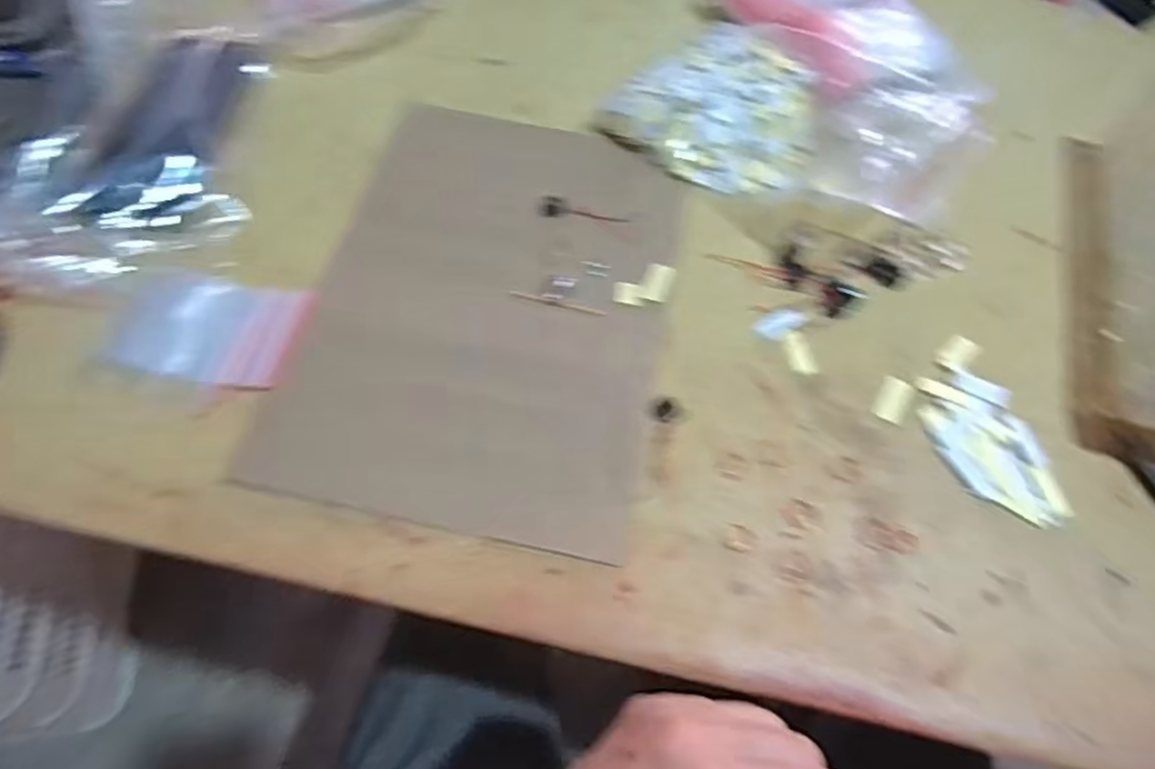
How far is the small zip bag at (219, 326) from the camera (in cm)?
40.6
